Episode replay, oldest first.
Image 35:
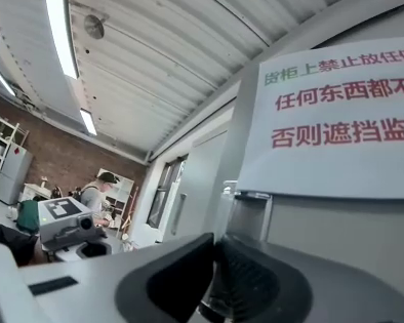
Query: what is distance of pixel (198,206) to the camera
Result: ~0.3 m
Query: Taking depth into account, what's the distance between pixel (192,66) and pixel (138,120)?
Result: ~1.8 m
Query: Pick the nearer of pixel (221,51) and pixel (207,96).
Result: pixel (221,51)
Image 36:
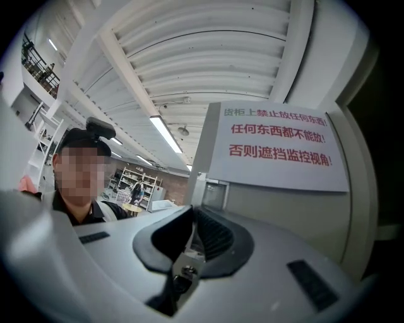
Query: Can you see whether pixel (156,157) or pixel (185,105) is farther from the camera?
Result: pixel (156,157)
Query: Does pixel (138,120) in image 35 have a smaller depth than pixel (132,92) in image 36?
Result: no
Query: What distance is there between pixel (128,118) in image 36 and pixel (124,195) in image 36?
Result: ~3.5 m
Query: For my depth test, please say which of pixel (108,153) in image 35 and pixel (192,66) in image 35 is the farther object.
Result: pixel (108,153) in image 35
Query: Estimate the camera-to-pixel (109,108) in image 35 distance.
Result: ~2.7 m
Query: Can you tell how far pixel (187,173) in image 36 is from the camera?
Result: ~4.7 m
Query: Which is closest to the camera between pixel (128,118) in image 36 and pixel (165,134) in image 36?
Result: pixel (165,134) in image 36
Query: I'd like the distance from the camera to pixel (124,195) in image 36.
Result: ~3.6 m
